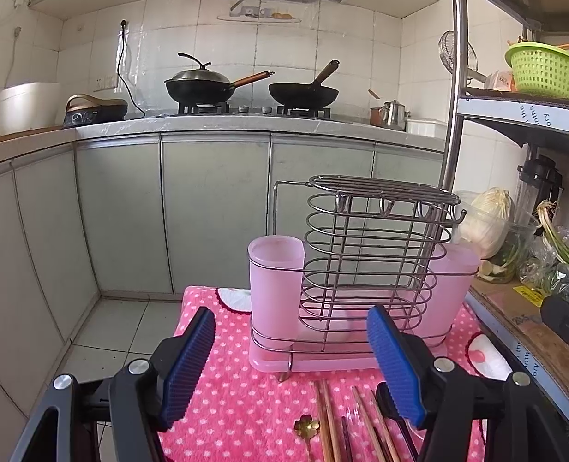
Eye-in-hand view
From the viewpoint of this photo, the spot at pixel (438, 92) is 112.2 centimeters away.
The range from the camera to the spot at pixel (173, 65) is 128.9 centimeters.
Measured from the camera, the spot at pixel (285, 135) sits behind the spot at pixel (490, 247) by 48.9 centimeters.
